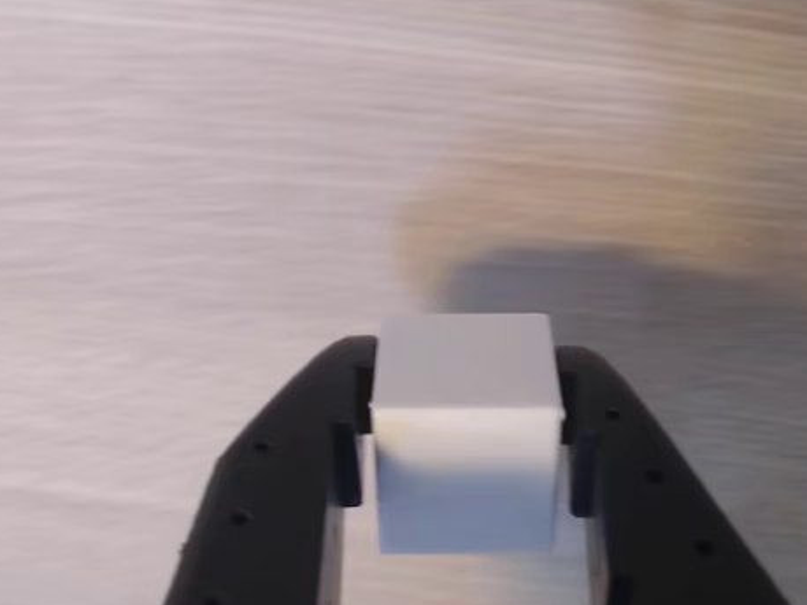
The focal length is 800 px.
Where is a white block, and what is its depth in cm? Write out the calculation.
Position in the image: (462, 435)
Opposite edges: (374, 433), (558, 433)
Size in the image = 558 - 374 = 184 px
Actual size ≈ 2.6 cm
Distance = focal length * actual size / size in the image = 800 * 2.6 / 184 = 11.3 cm
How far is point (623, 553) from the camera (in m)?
0.080
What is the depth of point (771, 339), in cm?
15.2
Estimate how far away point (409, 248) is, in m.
0.162
